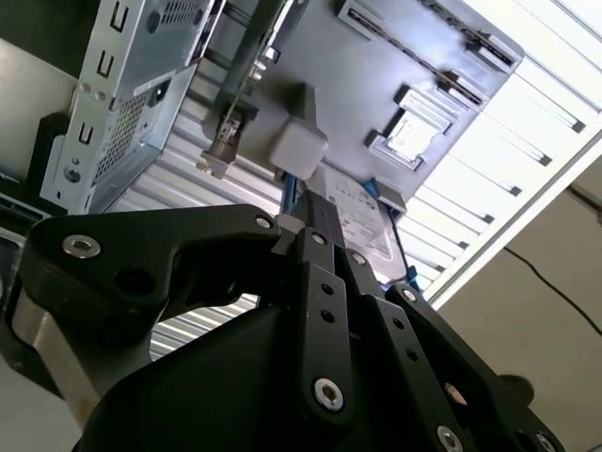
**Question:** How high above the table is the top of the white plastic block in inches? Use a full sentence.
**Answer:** Measured up from the table, the highest point of the white plastic block is at 5.7 in.

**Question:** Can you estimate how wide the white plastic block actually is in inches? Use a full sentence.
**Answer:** A gripper closing on the white plastic block needs an opening of about 1.1 in.

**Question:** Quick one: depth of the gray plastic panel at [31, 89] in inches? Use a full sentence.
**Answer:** The range from the camera to the gray plastic panel at [31, 89] is 7.5 in.

